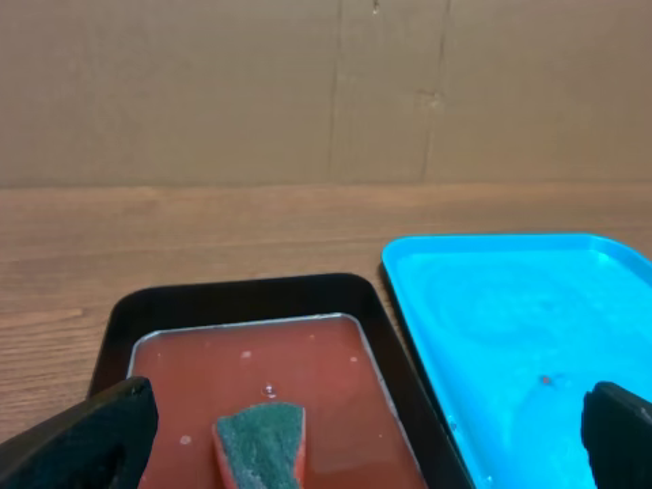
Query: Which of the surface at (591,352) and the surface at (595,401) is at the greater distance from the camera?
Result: The surface at (591,352).
